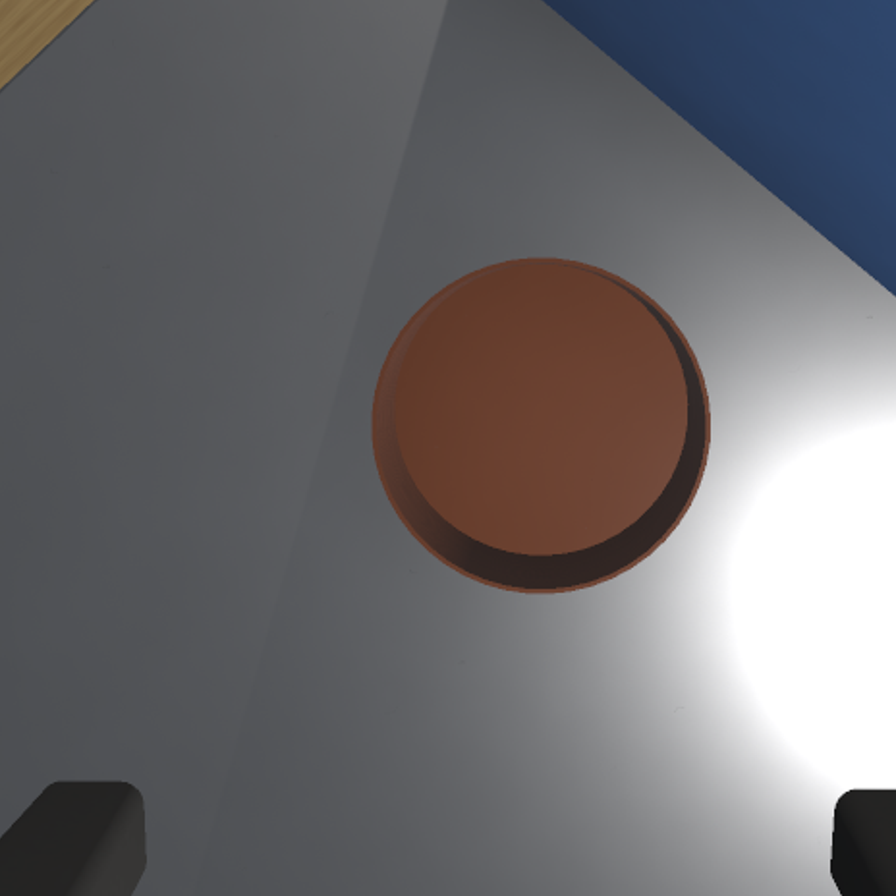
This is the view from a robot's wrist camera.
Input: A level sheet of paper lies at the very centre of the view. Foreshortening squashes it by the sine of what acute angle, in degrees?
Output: 80°.
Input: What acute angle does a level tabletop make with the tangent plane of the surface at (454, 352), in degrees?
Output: 0°.
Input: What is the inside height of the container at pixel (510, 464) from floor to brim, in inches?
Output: 1.9 in.
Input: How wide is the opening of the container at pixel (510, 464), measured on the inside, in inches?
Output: 4.5 in.
